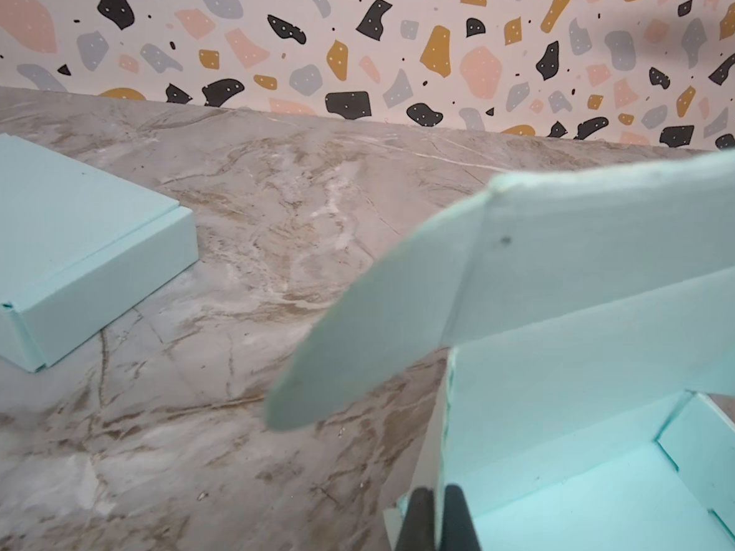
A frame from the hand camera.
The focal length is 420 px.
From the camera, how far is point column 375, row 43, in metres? About 0.513 m
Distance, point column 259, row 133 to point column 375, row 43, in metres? About 0.177 m
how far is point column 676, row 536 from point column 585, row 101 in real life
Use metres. About 0.540 m
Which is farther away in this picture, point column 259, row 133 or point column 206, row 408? Point column 259, row 133
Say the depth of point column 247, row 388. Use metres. About 0.240 m
